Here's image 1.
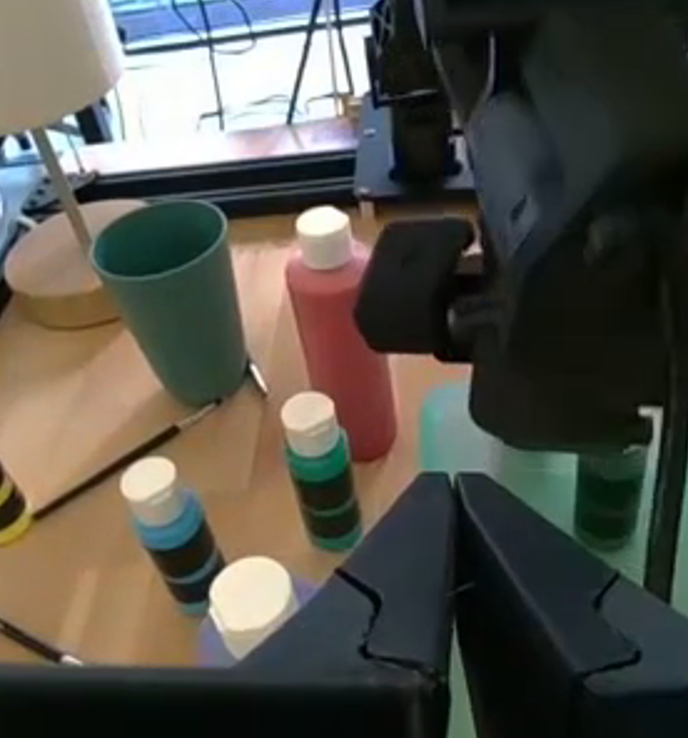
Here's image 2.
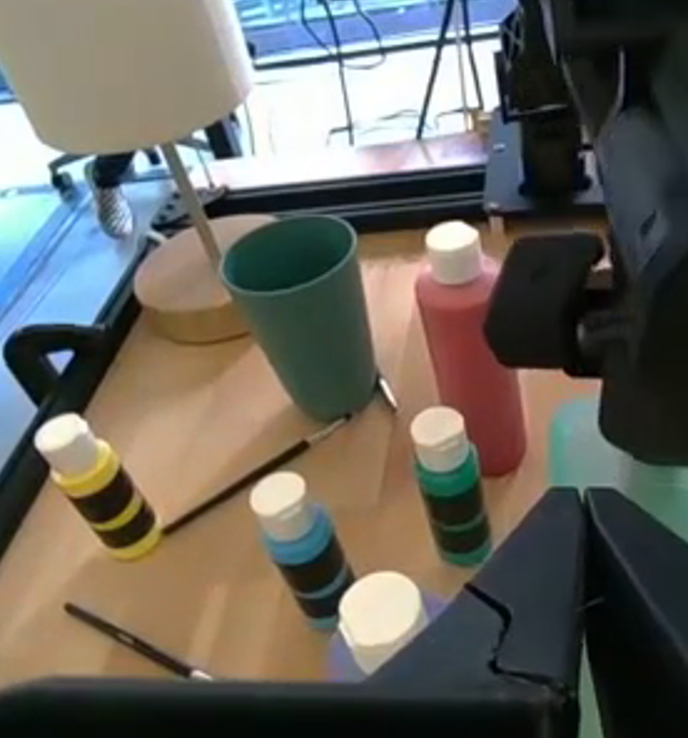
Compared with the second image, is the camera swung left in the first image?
no
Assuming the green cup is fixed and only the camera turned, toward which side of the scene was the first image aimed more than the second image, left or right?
right
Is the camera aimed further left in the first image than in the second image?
no
